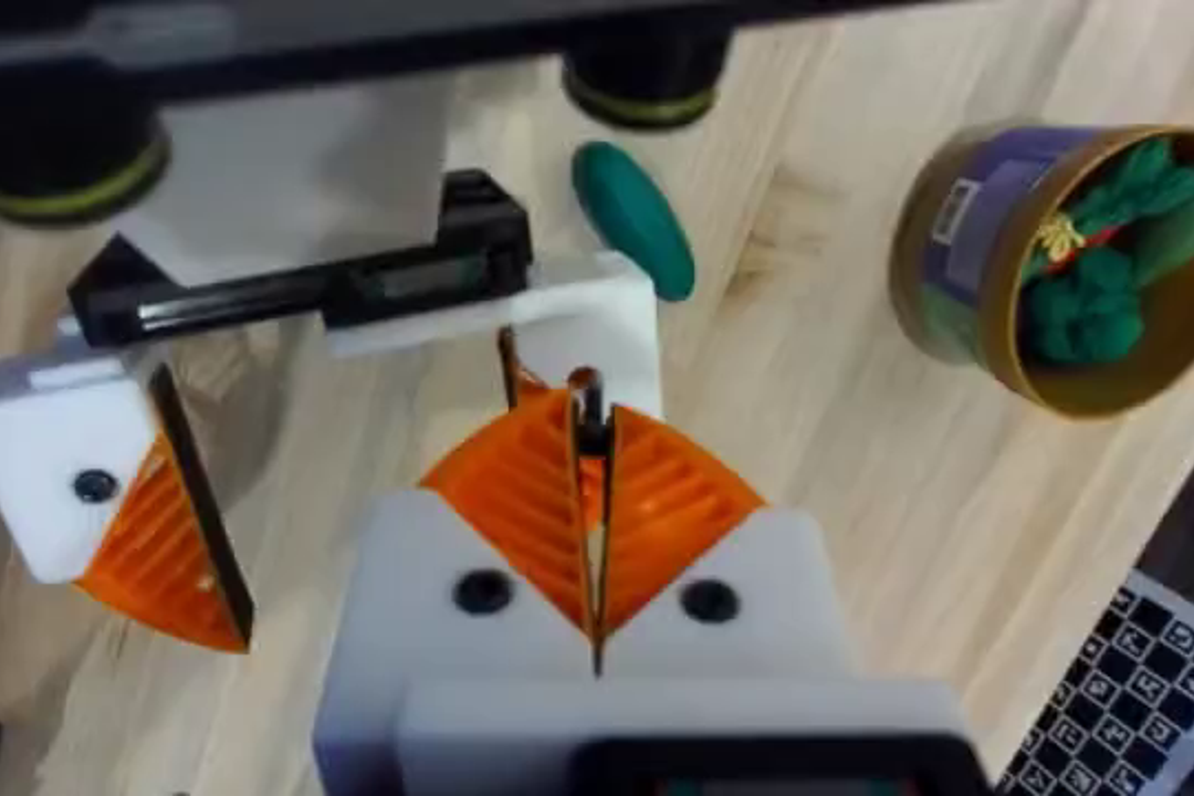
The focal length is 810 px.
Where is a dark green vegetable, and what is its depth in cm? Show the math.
Position in the image: (633, 213)
Endpoints: (580, 146), (691, 295)
Size in pixels = sqrt((691 - 580)^2 + (295 - 146)^2) = 186 px
Real size: about 8.9 cm
Distance from the camera = focal length * real size / size in pixels = 810 * 8.9 / 186 = 38.8 cm
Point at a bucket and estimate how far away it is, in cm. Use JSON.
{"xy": [971, 231], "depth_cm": 38.9}
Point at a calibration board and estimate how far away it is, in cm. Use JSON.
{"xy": [1159, 686], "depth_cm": 136.1}
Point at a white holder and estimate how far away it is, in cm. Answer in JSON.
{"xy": [595, 312], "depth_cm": 21.3}
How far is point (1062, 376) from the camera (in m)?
0.44
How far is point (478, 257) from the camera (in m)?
0.19
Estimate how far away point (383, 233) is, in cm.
16.9
